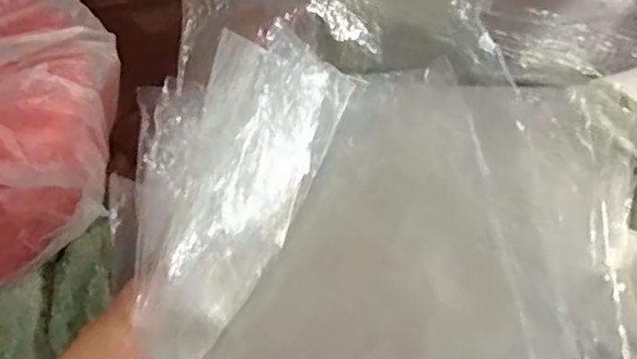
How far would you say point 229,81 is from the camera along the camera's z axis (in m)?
0.466

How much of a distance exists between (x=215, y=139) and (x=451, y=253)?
0.189 metres

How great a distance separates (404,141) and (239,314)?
0.186 meters

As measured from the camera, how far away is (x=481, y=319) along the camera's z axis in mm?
442

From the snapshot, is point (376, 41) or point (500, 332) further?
point (376, 41)

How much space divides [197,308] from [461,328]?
0.581ft

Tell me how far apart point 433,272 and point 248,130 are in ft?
0.544

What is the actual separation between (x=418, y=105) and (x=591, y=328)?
202mm

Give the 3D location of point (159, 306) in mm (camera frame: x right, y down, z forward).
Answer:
(-105, 82, 417)

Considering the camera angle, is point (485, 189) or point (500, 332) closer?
point (500, 332)

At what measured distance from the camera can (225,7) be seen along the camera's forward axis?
20.89 inches

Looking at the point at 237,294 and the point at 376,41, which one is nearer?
the point at 237,294

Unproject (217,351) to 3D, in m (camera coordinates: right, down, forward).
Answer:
(-0.071, 0.116, 0.446)

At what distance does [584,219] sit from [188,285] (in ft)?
0.926

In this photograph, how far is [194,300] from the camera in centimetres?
43.3

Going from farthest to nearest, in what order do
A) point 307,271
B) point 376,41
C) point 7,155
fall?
point 376,41 → point 307,271 → point 7,155

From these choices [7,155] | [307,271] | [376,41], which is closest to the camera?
[7,155]

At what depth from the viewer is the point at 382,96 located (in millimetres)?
533

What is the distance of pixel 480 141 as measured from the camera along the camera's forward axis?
0.503 m

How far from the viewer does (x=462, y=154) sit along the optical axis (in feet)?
1.648

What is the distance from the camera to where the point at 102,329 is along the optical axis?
1.286 ft

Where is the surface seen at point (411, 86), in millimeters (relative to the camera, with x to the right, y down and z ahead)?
(77, -78, 531)

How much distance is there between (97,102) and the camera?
0.481 m
